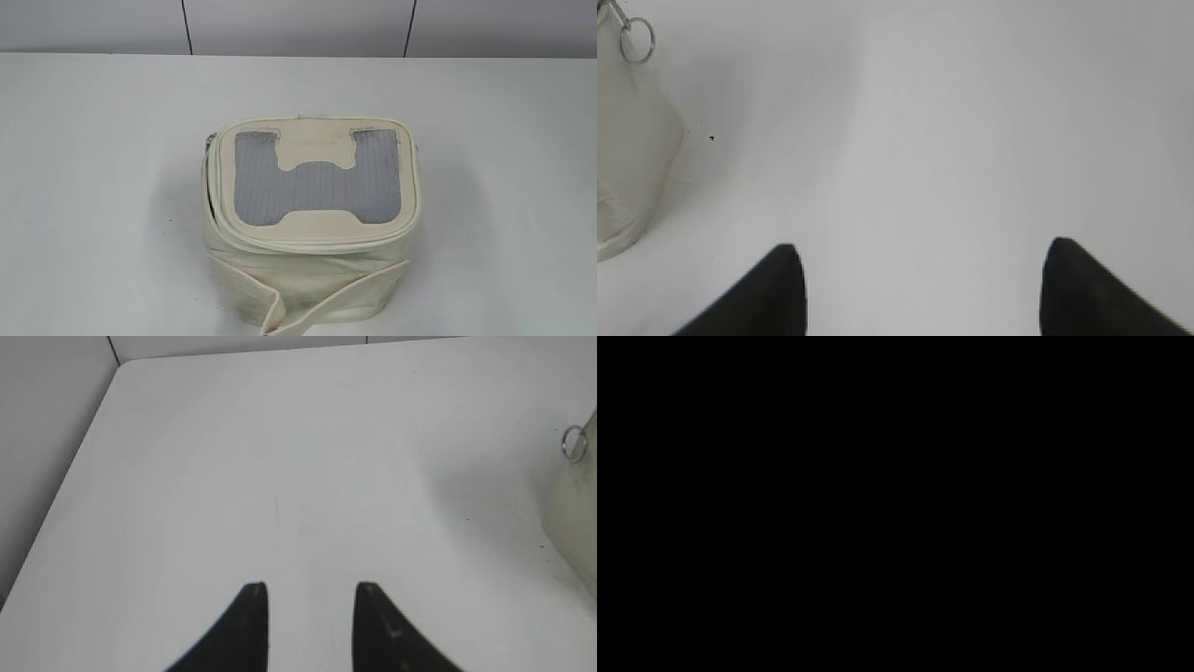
I need to line up with the bag at (609, 135). How far sideways in inches? Just the number. Count right as positive.
-7.3
What's the range from the camera to the bag at (609, 135) in inches? Just the number.
13.4
